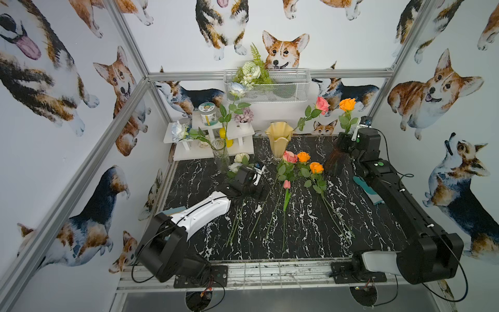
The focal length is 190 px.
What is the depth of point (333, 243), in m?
0.830
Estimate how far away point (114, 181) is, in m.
0.727
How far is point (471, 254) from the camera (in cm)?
63.0
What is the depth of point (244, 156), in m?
1.062
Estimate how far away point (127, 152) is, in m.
0.802
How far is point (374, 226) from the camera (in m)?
0.876
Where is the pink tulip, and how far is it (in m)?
(287, 184), 0.988 m
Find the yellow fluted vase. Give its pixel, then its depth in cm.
(279, 134), 103.2 cm
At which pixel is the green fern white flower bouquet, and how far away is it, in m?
(253, 72), 0.790 m
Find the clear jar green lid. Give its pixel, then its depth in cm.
(209, 116), 93.1 cm
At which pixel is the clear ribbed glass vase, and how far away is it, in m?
(221, 155), 0.969 m
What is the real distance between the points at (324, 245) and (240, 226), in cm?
37.6
